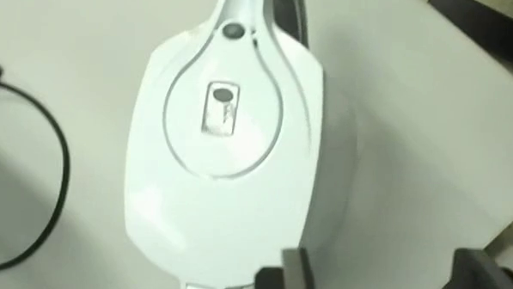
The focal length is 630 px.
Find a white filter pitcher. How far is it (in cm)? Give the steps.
Location: (224, 197)
Endpoints: (125, 220), (325, 76)
Span in the image = √((325 - 125)² + (220 - 76)²) = 246 px
True span ≈ 18.1 cm
Depth = focal length · true span / span in the image = 630 · 18.1 / 246 = 46.4 cm
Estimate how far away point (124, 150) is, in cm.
76.6
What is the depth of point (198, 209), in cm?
45.4
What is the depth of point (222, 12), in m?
0.435
